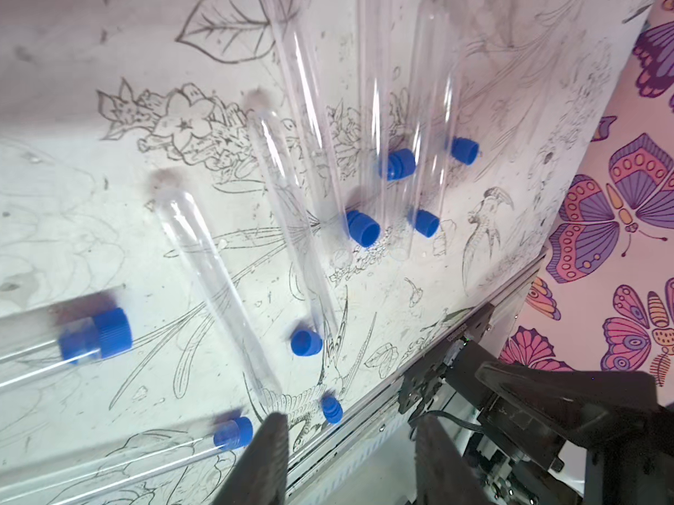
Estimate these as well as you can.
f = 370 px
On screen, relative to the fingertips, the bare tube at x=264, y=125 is higher.
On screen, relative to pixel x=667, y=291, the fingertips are lower.
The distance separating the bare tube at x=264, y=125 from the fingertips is 113mm.
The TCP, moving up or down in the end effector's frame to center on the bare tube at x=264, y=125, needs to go 53mm up.
